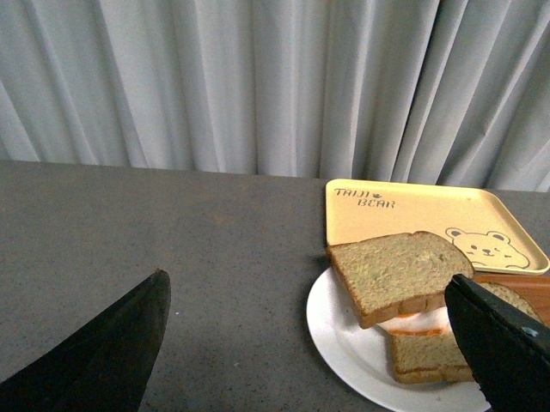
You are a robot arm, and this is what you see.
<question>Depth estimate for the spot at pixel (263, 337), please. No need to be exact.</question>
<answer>37 cm</answer>
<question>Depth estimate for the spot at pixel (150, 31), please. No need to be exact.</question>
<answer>59 cm</answer>
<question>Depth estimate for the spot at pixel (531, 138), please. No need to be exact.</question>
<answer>61 cm</answer>
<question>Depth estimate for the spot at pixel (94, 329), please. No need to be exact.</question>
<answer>7 cm</answer>
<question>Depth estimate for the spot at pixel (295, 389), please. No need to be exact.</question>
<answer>33 cm</answer>
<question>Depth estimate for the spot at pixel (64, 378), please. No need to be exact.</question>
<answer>6 cm</answer>
